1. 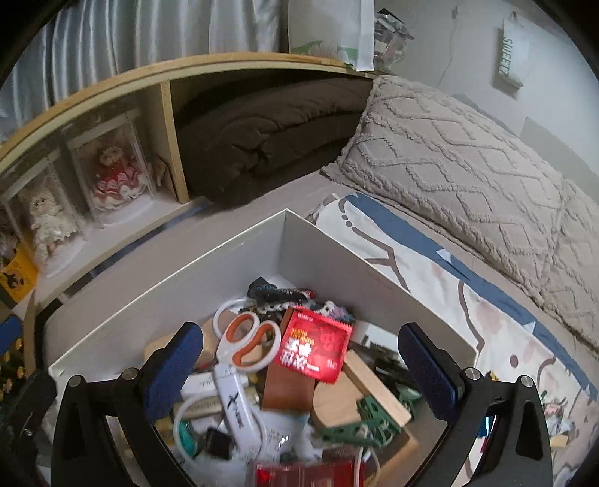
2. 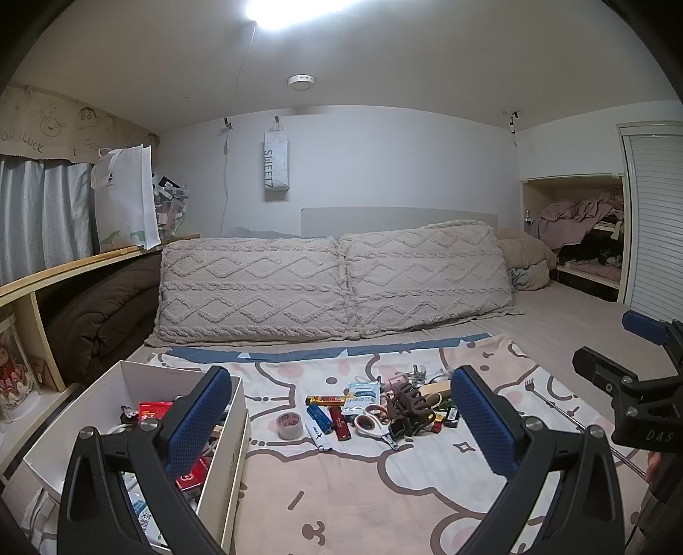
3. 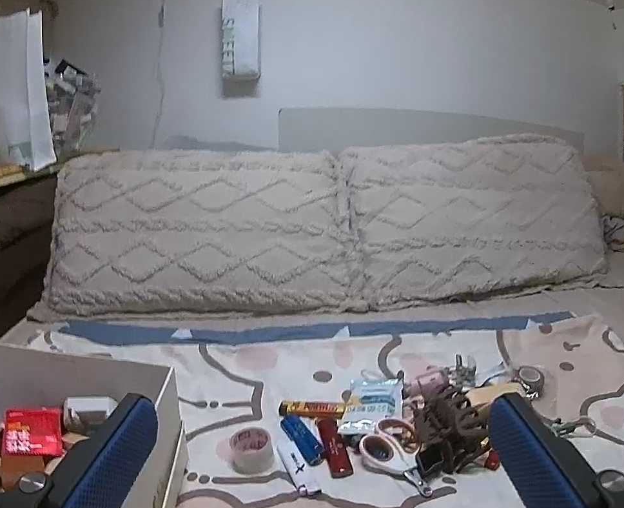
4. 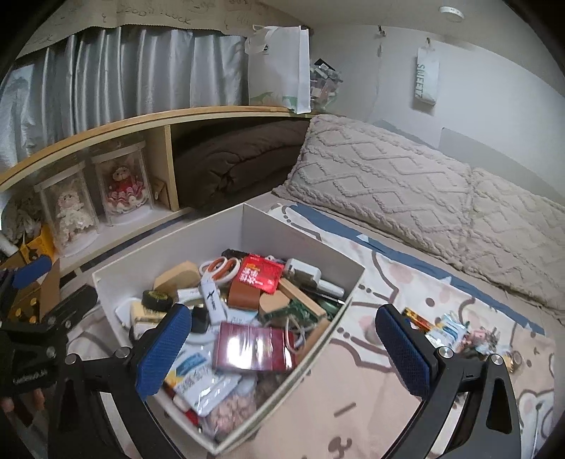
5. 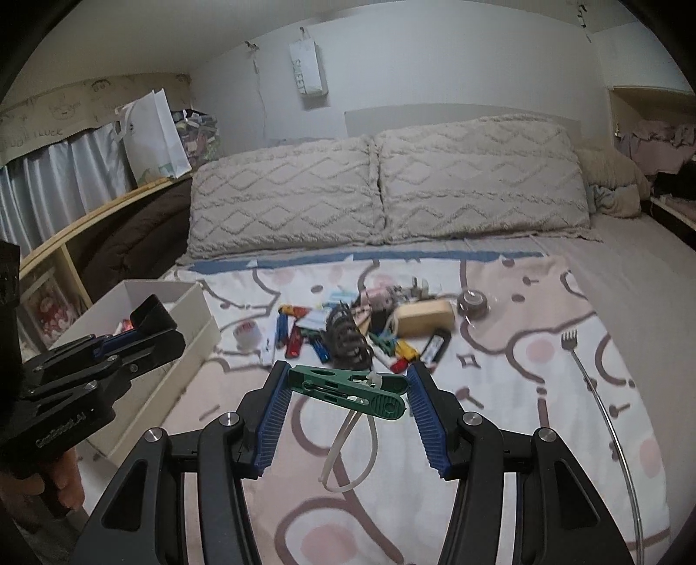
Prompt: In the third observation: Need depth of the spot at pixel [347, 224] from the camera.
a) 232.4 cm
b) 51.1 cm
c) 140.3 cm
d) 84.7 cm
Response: d

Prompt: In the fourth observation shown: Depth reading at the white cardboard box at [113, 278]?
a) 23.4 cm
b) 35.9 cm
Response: a

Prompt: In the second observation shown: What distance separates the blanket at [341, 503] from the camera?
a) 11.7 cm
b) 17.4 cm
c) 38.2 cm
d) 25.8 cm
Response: d

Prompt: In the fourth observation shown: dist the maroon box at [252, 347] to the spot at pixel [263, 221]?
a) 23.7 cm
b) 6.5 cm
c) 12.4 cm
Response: a

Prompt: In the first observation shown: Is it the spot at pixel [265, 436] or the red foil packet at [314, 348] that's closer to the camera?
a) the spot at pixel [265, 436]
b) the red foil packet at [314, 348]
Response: a

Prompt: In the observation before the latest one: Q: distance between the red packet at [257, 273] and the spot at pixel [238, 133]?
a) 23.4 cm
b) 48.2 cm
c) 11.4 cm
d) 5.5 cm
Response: b

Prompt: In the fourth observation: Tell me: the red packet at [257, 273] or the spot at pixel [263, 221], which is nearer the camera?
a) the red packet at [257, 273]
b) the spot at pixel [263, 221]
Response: a

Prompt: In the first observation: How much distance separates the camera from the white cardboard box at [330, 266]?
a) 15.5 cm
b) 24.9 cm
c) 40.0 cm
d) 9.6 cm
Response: b

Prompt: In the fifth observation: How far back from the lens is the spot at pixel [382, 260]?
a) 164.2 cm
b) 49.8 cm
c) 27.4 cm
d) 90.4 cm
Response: b

